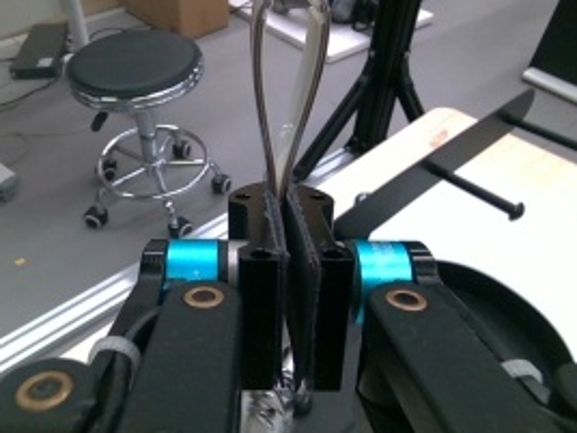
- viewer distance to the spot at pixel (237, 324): 6.6 cm
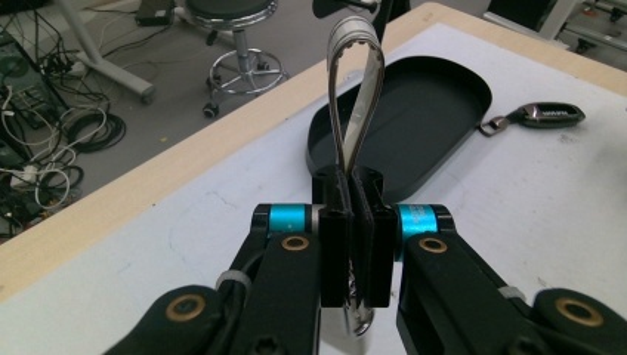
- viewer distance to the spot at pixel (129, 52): 163.9 cm
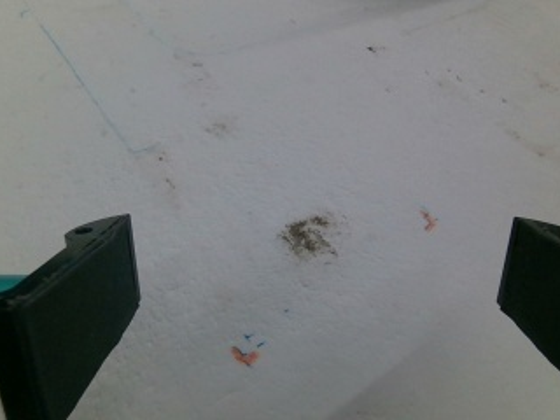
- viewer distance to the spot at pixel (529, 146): 20.9 cm
